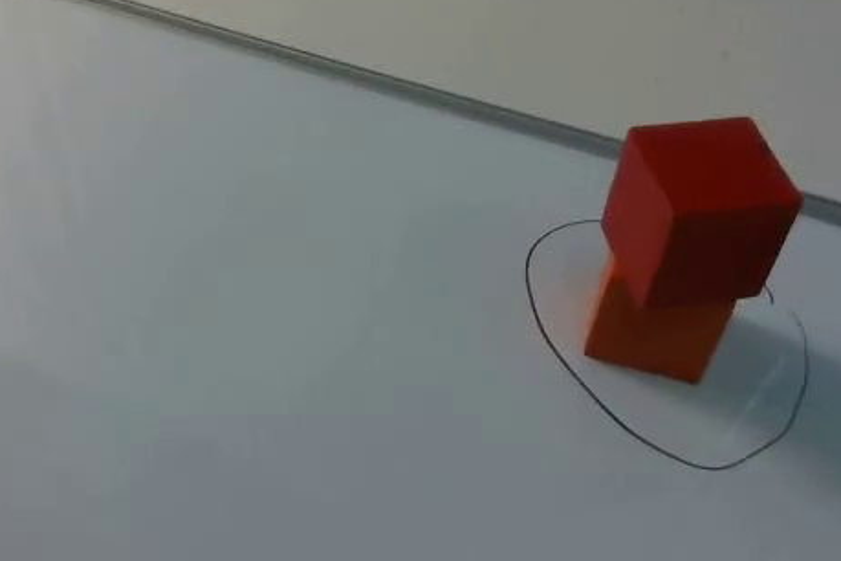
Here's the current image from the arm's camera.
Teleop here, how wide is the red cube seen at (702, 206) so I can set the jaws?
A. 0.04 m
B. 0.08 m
B.
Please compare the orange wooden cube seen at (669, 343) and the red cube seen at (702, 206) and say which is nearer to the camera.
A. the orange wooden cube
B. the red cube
B.
